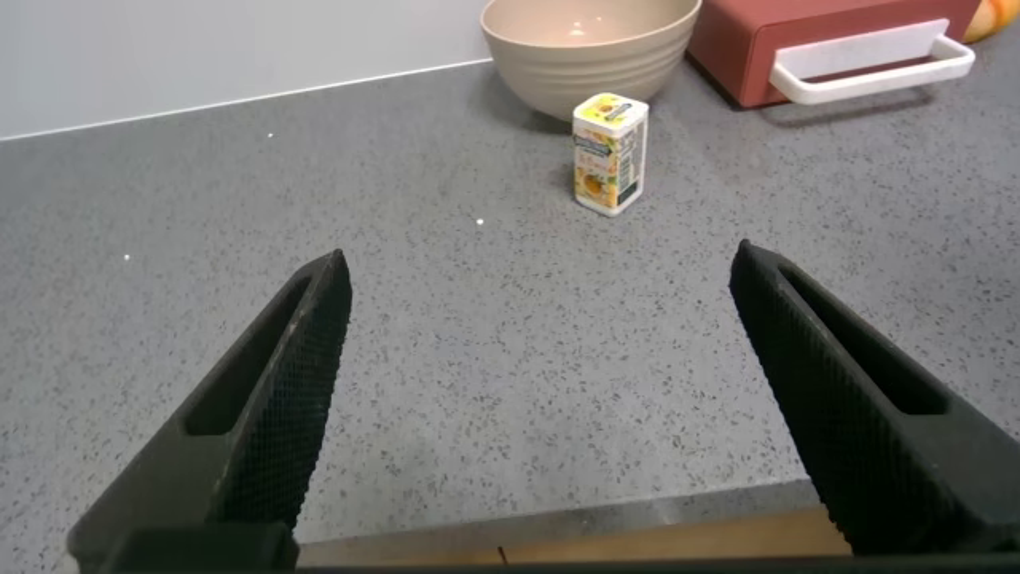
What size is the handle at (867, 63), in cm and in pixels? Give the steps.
True size ≈ 15.4 cm
Endpoints: (772, 81), (963, 46)
Size in the image = √((963 - 772)² + (81 - 46)²) = 194 px
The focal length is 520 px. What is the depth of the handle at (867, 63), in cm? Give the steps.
Depth = focal length × true size / size in the image = 520 × 15.4 / 194 = 41.3 cm
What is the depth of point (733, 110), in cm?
48.7
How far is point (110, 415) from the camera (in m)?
0.330
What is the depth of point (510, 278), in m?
0.370
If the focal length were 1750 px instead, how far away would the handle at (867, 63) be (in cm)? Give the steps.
Depth = focal length × true size / size in the image = 1750 × 15.4 / 194 = 138.9 cm
